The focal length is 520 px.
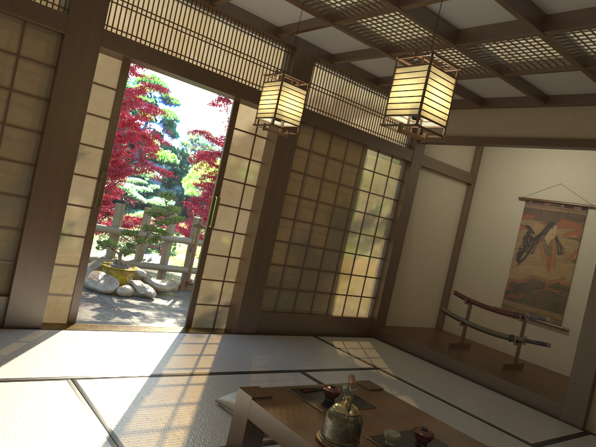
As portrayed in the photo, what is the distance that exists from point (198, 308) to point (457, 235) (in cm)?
397

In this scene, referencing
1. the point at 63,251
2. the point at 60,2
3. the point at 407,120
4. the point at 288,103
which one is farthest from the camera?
the point at 63,251

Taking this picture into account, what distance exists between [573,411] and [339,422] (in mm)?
3332

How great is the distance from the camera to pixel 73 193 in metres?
4.19

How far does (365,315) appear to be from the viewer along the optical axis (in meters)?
6.40

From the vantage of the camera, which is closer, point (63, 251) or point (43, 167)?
point (43, 167)

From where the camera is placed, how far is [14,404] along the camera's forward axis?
2.70m

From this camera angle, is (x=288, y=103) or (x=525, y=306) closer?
(x=288, y=103)

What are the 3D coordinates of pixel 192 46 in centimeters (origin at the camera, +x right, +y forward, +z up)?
(-92, 451, 154)

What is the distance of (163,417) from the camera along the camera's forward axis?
2935 millimetres

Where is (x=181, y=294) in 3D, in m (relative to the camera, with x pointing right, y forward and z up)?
(-1.57, 7.00, -0.96)

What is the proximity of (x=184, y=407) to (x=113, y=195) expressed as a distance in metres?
5.60

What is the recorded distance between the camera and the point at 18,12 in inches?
142

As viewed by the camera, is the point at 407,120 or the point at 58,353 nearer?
the point at 407,120

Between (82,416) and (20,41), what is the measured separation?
266cm

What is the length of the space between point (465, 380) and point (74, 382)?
3.78m

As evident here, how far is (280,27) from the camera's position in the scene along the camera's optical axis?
489cm

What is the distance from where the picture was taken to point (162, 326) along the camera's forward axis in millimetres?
5211

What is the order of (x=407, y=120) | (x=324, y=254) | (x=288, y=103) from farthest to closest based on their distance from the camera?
(x=324, y=254), (x=288, y=103), (x=407, y=120)

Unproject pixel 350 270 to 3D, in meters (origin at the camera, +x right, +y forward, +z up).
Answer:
(0.62, 6.12, -0.56)

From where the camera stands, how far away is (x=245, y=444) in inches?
102

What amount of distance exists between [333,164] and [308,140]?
1.46ft

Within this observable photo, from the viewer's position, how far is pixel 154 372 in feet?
11.8
